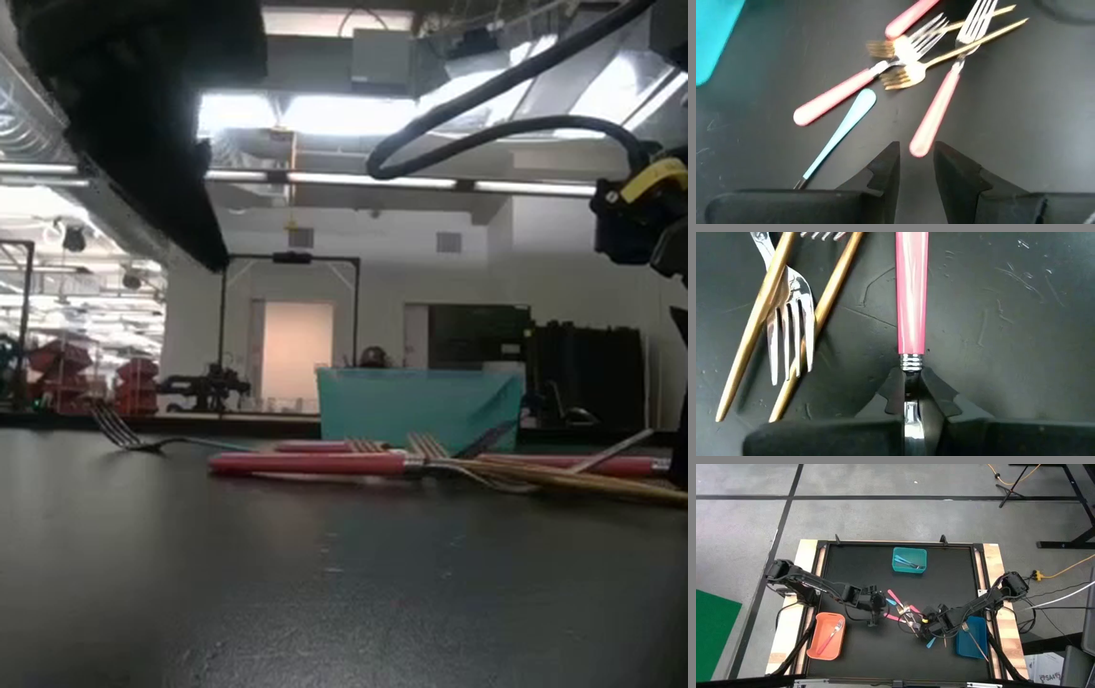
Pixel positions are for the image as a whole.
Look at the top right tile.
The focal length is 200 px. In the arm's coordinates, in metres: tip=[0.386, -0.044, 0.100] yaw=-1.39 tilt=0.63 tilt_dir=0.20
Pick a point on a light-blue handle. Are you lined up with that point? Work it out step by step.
Light-blue handle: pixel (843, 134)
Where the gripper would land, going straight down: (909, 159)
Gap right in the picture ≈ -0.068 m
Gap up in the picture ≈ 0.026 m
Picture right, in the arm's axes = (cos(yaw), sin(yaw)) = (cos(-1.39), sin(-1.39)) = (0.180, -0.984)
Picture up, in the arm's axes = (-sin(yaw), cos(yaw)) = (0.984, 0.180)
Move = gap right * picture right + gap up * picture up = -0.068 * (0.180, -0.984) + 0.026 * (0.984, 0.180) = (0.013, 0.072) m
Target = tip + move = (0.386, -0.044) + (0.013, 0.072) = (0.399, 0.028) m
Distance to move = sqrt(0.013^2 + 0.072^2) = 0.073 m
Lined up (within 0.02 m)? 0.073 >= 0.02, so no
